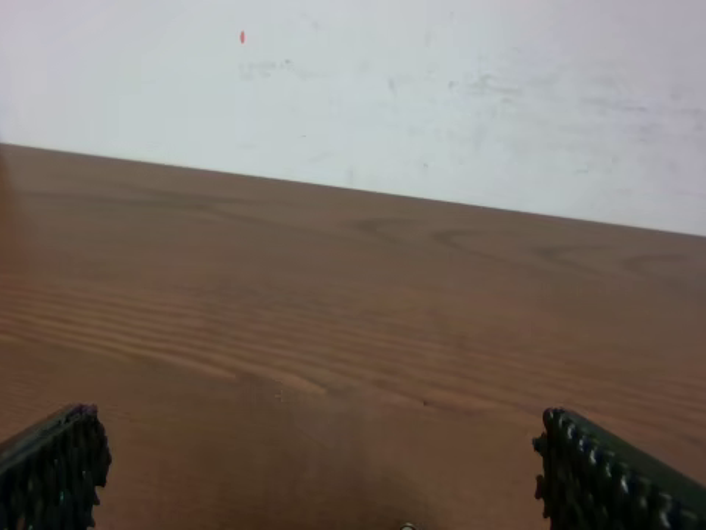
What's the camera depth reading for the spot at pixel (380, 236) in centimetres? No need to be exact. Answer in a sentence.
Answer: From where the picture was taken, the spot at pixel (380, 236) is about 52 cm away.
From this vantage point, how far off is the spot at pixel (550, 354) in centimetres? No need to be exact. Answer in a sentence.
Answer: Along the camera's viewing axis, the spot at pixel (550, 354) is 38 cm out.
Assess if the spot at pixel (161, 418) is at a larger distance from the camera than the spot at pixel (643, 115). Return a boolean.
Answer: False
